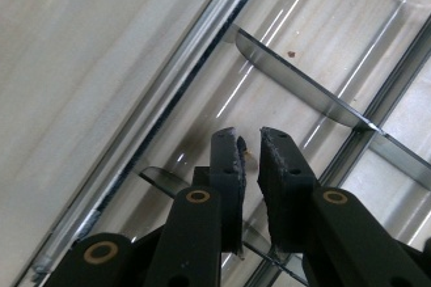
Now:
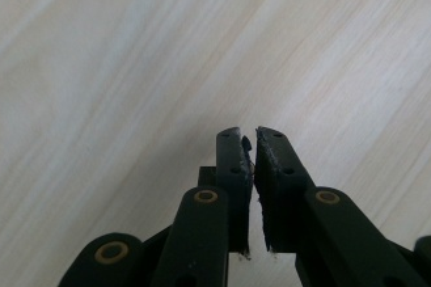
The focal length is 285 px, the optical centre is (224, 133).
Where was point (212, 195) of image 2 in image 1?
on the gripper
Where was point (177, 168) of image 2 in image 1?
out of view
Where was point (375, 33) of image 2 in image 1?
out of view
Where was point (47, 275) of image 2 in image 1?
out of view
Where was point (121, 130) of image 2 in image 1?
out of view
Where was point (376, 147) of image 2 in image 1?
out of view
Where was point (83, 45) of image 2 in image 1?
out of view
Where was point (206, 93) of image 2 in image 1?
out of view
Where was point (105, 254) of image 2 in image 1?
on the gripper
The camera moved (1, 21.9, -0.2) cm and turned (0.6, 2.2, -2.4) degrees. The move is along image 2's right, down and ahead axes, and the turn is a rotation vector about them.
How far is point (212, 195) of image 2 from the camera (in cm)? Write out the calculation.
Match in image 1: it moves with the camera, so can't triangulate
Estimated depth: about 7.4 cm
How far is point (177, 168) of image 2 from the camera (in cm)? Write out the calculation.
Match in image 1: out of view, so can't triangulate
Estimated depth: about 13.0 cm
